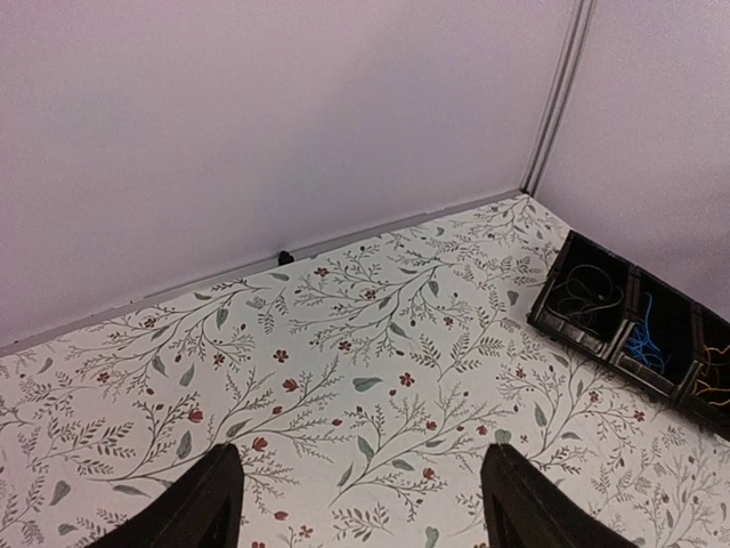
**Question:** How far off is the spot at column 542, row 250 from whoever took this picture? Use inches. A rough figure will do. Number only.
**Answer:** 24

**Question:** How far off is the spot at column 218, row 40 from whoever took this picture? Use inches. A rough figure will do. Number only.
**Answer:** 13

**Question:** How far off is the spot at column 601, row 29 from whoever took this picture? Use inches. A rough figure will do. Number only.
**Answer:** 21

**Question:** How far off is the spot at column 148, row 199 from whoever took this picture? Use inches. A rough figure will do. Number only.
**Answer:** 16

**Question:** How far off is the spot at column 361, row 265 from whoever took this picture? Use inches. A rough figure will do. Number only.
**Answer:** 21

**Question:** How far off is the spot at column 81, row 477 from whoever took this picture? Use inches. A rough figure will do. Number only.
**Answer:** 11

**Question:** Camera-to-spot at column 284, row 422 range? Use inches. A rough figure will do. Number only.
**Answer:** 14

